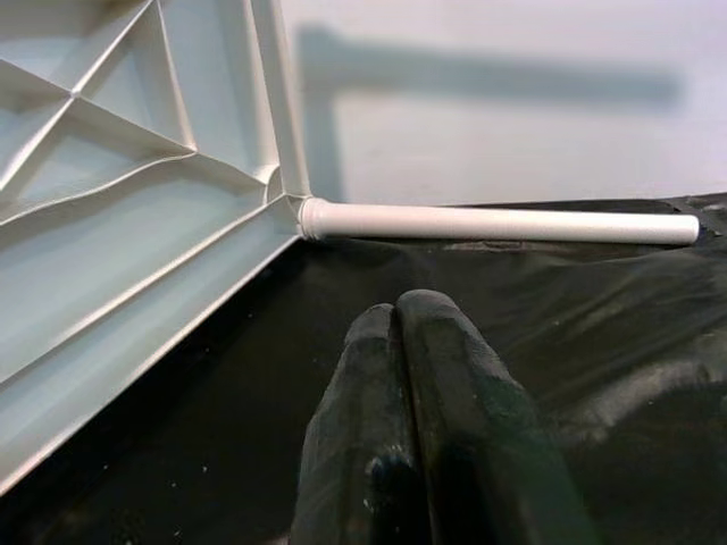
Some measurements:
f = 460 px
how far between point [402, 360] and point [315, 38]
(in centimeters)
56.5
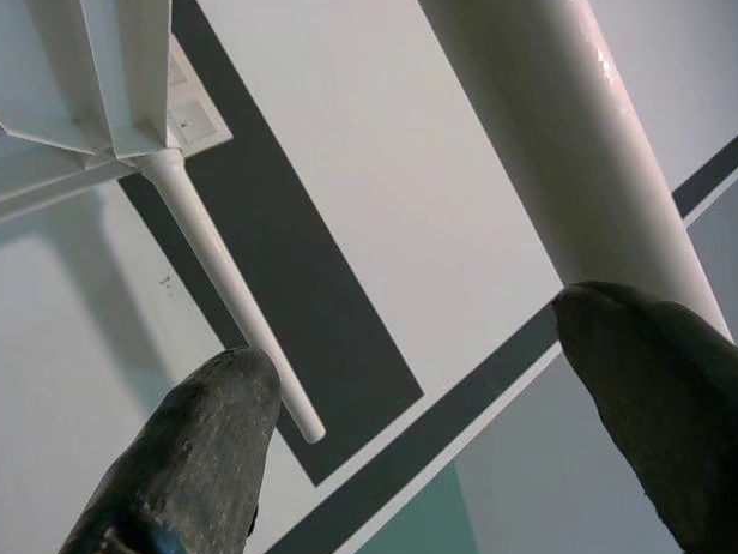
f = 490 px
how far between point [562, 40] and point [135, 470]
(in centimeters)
12.6
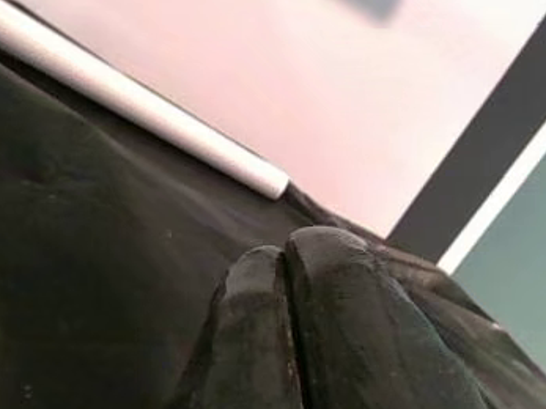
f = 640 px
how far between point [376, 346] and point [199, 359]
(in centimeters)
1.8
